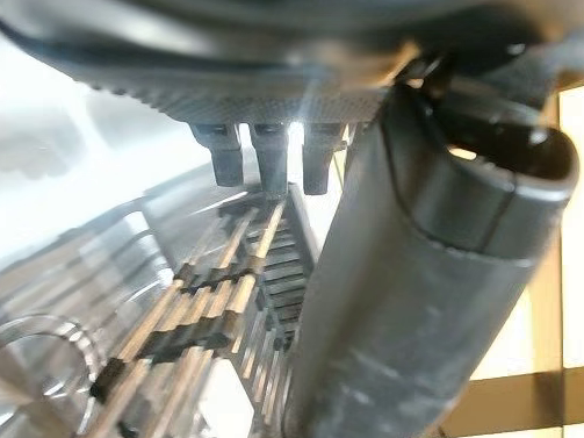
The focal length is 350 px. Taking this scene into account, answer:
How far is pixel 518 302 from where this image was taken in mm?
51

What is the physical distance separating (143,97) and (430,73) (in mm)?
52

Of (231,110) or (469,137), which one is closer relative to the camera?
(469,137)

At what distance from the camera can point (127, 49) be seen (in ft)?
0.17

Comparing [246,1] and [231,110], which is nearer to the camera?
[246,1]

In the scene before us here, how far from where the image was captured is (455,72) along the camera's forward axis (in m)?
0.05

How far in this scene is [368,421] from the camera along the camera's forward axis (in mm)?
63

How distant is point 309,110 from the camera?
0.07 metres

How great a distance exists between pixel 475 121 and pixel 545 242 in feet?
0.06

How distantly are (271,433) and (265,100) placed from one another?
0.36 meters

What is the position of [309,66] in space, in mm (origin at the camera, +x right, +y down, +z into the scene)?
(3, -22, 52)

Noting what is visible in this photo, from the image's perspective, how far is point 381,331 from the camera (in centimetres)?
5.3

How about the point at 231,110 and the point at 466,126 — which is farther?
the point at 231,110

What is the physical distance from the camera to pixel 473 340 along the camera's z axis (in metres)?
0.05

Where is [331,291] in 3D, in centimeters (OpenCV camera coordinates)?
(0.7, 1.3, 6.0)

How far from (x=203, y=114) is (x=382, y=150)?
0.05m

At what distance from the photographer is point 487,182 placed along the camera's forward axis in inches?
1.57
